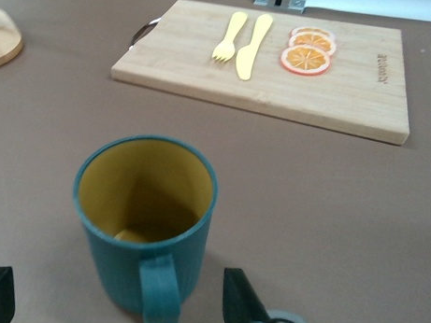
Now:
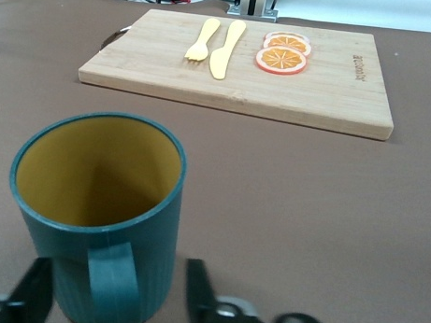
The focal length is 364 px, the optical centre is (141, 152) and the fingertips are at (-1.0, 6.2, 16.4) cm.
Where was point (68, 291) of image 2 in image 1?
[117, 285]
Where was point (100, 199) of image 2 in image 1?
[139, 202]
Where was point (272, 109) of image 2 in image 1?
[294, 112]
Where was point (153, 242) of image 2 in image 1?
[189, 250]
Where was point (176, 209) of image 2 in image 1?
[207, 223]
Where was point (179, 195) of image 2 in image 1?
[210, 215]
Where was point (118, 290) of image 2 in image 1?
[164, 292]
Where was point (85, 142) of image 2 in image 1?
[129, 159]
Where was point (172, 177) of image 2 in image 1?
[205, 197]
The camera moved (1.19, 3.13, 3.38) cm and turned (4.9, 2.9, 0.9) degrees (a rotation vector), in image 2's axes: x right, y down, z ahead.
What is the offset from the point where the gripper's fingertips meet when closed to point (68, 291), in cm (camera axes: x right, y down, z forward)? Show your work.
Same point in image 1: (117, 285)
Lens distortion: small
Without the rotation = (117, 285) rotated by (-4.9, -2.9, -0.9) degrees = (100, 323)
Disparity in x = 100 − 68 = 32 px
Pixels from centre = 100 − 141 = -41 px
Depth = (focal length × move right − pixels from centre × move ahead) ÷ disparity = (364 × 1.19 − (-41) × 3.38) ÷ 32 = (433.16 − (-138.58)) ÷ 32 = 571.74 ÷ 32 = 17.9 cm
Right of the camera = (x − centre x) × depth ÷ focal length = (68 − 141) × 17.9 ÷ 364 = -3.6 cm
Down from the camera = (y − centre y) × depth ÷ focal length = (291 − 152) × 17.9 ÷ 364 = 6.8 cm
From the fingertips = (right, down, depth) − fingertips = (-3.6, 6.8, 17.9) − (-1.0, 6.2, 16.4) = (-2.6, 0.6, 1.5) cm
Would closing now pinch that exact spot? maybe
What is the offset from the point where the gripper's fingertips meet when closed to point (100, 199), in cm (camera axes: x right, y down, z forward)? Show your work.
Same point in image 1: (139, 202)
Lens distortion: small
Without the rotation = (139, 202) rotated by (-4.9, -2.9, -0.9) degrees = (121, 234)
Disparity in y = 234 − 199 = 35 px
Pixels from centre = 234 − 152 = 82 px
Depth = (focal length × move down − pixels from centre × move ahead) ÷ disparity = (364 × 3.13 − 82 × 3.38) ÷ 35 = (1139.32 − 277.16) ÷ 35 = 862.16 ÷ 35 = 24.6 cm
Right of the camera = (x − centre x) × depth ÷ focal length = (100 − 141) × 24.6 ÷ 364 = -2.8 cm
Down from the camera = (y − centre y) × depth ÷ focal length = (199 − 152) × 24.6 ÷ 364 = 3.2 cm
From the fingertips = (right, down, depth) − fingertips = (-2.8, 3.2, 24.6) − (-1.0, 6.2, 16.4) = (-1.8, -3.0, 8.2) cm
Would closing now pinch that exact spot? no
